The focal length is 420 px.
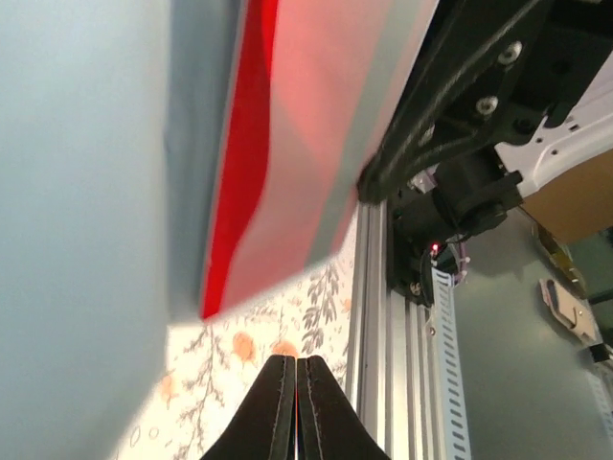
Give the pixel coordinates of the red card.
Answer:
(232,192)

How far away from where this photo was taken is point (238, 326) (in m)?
0.325

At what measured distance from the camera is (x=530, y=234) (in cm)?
83.9

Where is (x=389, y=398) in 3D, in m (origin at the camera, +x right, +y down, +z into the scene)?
(0.077, 0.157, 0.389)

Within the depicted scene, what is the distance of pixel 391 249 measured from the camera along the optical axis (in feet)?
1.629

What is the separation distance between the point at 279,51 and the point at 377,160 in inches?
2.08

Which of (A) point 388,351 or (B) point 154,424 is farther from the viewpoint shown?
(A) point 388,351

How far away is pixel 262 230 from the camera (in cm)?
9.4

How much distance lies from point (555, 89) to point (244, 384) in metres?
0.262

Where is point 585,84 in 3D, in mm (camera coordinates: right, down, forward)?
(96, -50, 146)

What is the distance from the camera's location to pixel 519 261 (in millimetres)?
739

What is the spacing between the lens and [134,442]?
0.784ft

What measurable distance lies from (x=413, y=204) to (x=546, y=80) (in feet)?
1.215

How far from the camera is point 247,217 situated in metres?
0.087

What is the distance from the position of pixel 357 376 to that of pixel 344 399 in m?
0.331

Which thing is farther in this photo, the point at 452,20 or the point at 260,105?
the point at 452,20

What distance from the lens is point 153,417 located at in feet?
0.833

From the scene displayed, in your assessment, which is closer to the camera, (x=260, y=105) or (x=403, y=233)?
(x=260, y=105)
